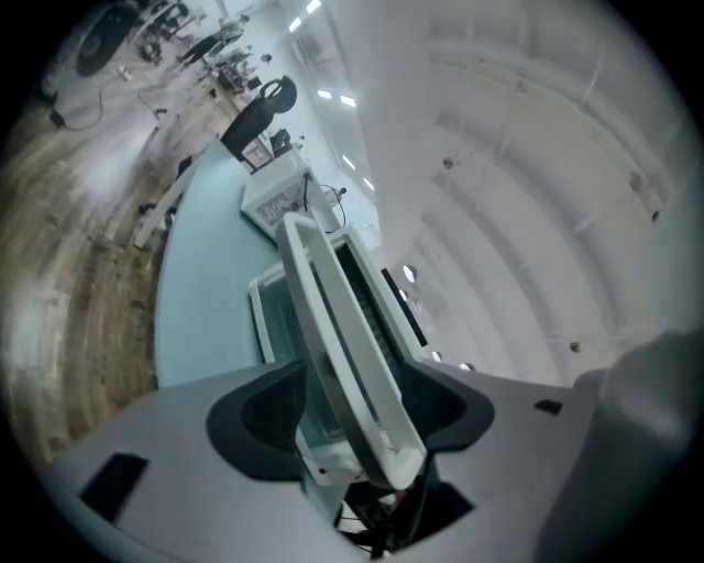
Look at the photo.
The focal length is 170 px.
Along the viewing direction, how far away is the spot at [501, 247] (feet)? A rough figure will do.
9
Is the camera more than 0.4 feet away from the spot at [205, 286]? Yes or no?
Yes
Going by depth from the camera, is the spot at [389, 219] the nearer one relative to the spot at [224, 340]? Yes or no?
No
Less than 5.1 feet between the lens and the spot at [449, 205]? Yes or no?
No
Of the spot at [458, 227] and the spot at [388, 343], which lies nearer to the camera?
spot at [388, 343]
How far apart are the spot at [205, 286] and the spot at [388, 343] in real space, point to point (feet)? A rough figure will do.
1
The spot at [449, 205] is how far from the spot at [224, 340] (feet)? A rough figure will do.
15
